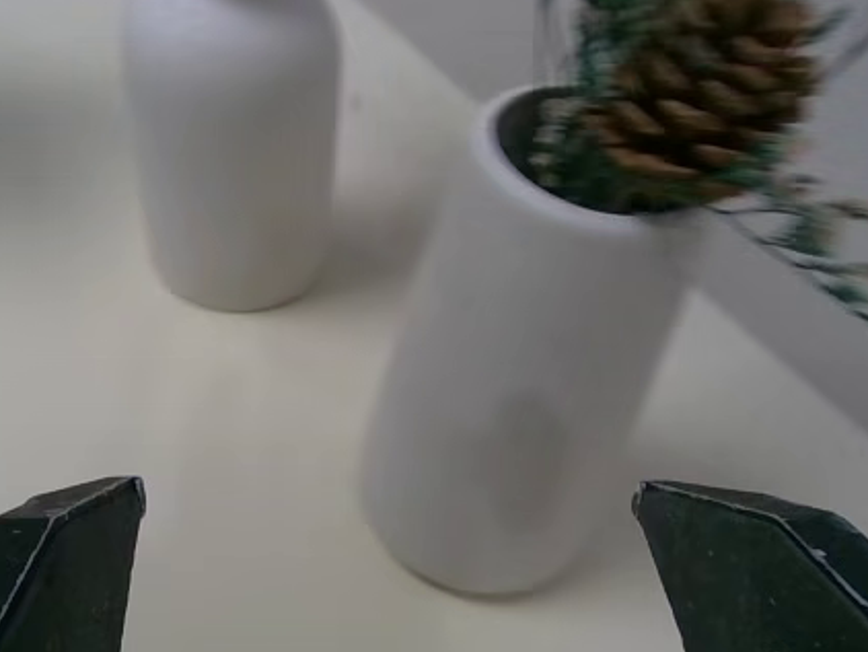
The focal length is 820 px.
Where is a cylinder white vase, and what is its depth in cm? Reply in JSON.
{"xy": [233, 40], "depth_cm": 25.3}
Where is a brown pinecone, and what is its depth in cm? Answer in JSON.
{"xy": [720, 77], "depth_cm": 14.1}
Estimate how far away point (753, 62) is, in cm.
13.9
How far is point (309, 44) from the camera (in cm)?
26.7
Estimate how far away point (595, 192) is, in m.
0.17
